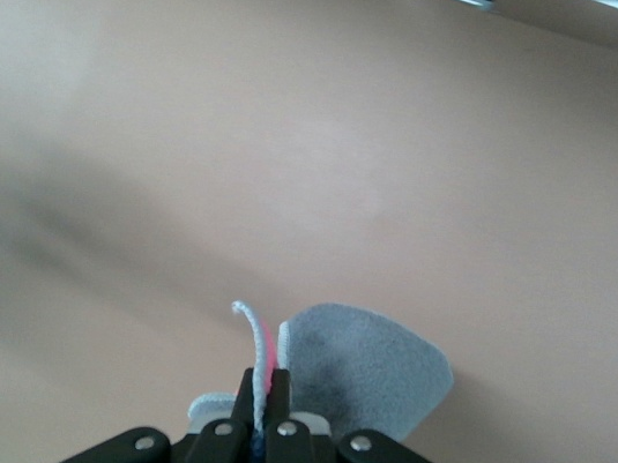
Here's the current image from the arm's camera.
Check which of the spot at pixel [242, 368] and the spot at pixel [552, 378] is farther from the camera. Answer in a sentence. As for the spot at pixel [242, 368] and the spot at pixel [552, 378], the farther away is the spot at pixel [242, 368].
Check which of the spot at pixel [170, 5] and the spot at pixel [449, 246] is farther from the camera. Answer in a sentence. As for the spot at pixel [170, 5] and the spot at pixel [449, 246], the farther away is the spot at pixel [170, 5].
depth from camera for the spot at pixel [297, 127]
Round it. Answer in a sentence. The z-distance from the camera to the spot at pixel [297, 127] is 54 cm.
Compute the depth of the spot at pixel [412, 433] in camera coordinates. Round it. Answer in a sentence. The spot at pixel [412, 433] is at a depth of 49 cm.
